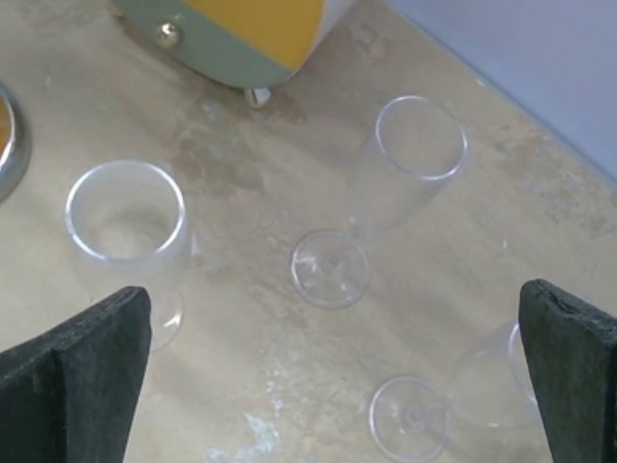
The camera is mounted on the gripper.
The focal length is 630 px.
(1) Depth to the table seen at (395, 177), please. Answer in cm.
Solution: The camera is 34.1 cm from the table seen at (395, 177).
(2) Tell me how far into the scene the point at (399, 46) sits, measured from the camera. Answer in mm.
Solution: The point at (399, 46) sits about 649 mm away.
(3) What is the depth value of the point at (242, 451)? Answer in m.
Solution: Maybe 0.456 m.
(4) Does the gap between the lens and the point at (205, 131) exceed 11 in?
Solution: yes
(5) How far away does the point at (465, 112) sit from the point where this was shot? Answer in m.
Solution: About 0.632 m.
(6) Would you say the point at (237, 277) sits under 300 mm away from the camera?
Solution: no
